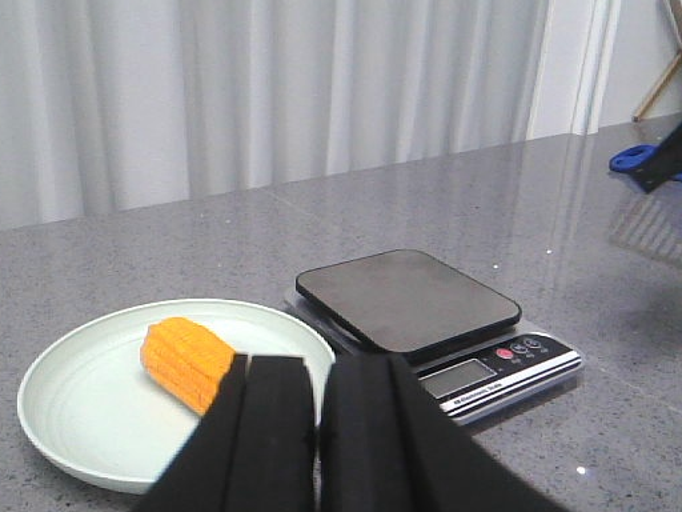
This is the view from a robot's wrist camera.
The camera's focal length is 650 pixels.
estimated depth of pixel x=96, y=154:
758 millimetres
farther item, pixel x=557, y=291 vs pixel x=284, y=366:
Pixel x=557, y=291
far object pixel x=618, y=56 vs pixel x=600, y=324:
Pixel x=618, y=56
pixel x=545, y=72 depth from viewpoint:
1162 millimetres
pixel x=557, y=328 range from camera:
554 millimetres
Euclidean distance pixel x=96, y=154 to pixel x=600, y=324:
570 millimetres
